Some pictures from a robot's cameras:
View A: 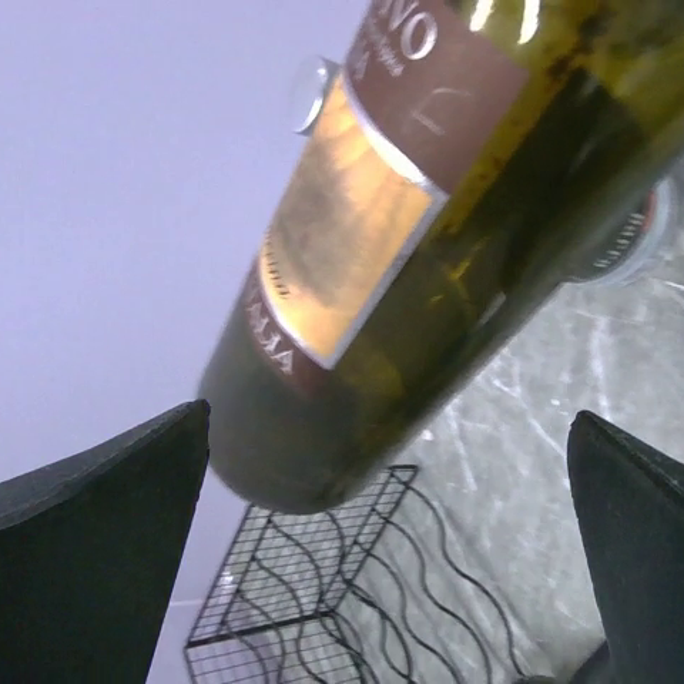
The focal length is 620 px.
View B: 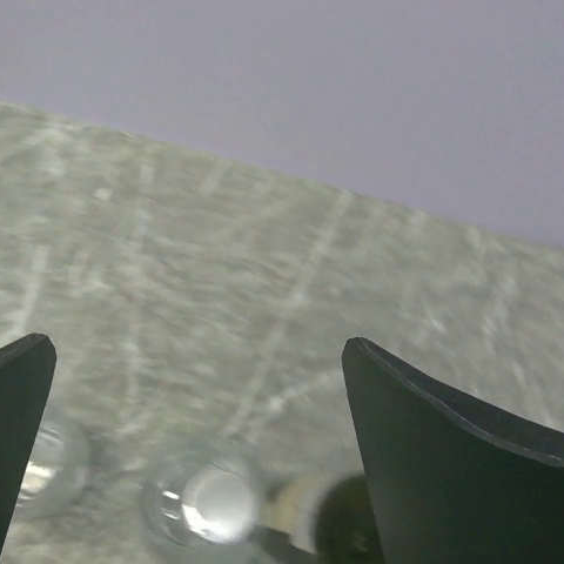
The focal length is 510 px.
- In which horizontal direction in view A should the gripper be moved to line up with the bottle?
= right
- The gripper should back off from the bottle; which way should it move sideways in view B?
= right
